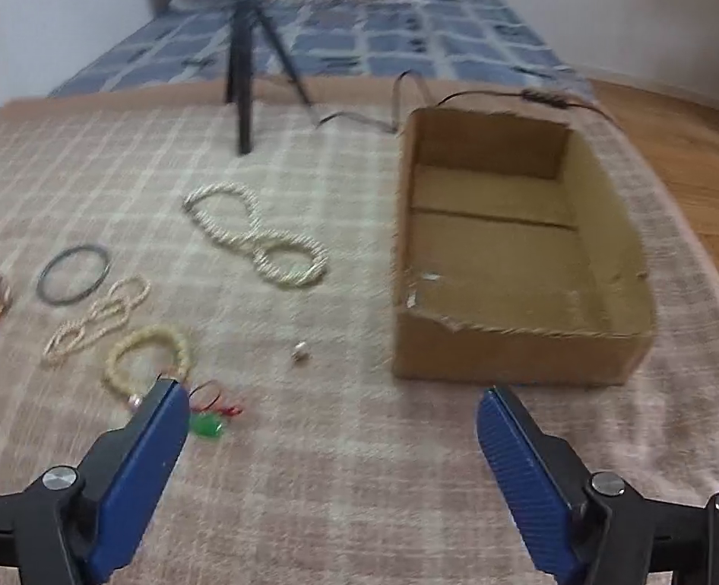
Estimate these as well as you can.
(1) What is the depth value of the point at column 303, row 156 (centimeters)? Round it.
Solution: approx. 47 cm
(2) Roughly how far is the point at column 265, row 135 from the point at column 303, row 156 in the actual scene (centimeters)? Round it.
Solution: approx. 7 cm
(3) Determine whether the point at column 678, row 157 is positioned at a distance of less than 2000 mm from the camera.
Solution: yes
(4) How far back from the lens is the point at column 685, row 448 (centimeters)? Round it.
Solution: approx. 25 cm
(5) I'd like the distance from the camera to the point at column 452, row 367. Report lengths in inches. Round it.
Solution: approx. 11 in
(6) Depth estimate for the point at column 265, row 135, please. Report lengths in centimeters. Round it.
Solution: approx. 50 cm
